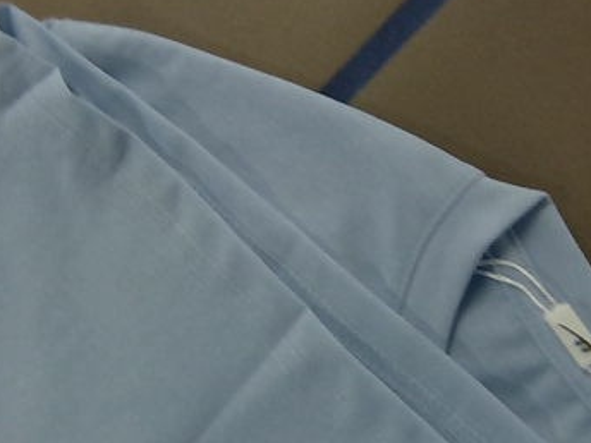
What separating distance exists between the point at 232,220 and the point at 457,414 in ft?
0.307

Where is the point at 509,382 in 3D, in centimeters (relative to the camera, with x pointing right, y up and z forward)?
(6.4, -4.8, 24.2)

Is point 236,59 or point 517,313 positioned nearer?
point 517,313

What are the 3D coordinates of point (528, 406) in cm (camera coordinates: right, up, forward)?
(7.0, -5.5, 24.0)

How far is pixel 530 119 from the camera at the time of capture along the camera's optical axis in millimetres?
244

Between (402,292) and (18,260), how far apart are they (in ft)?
0.454

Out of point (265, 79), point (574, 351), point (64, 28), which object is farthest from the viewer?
point (64, 28)

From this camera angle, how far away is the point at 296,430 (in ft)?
0.840

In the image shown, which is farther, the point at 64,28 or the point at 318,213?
the point at 64,28

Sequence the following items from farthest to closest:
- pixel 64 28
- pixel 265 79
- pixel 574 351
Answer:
1. pixel 64 28
2. pixel 265 79
3. pixel 574 351

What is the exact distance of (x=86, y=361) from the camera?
0.903ft

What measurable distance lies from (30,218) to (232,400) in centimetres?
9.8

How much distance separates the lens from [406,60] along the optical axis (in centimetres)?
25.3

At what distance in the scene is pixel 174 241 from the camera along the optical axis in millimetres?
269

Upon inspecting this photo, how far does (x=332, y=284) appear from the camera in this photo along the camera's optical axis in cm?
25.4

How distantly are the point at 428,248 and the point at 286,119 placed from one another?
0.201 ft

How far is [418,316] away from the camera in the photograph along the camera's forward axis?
0.813 feet

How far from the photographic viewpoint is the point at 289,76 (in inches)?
10.26

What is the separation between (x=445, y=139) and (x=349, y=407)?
90 mm

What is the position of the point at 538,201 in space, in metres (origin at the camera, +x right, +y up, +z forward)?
(0.072, 0.006, 0.240)

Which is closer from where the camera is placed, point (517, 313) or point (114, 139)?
point (517, 313)

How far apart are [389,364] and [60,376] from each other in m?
0.116

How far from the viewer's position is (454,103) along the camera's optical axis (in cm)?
24.9
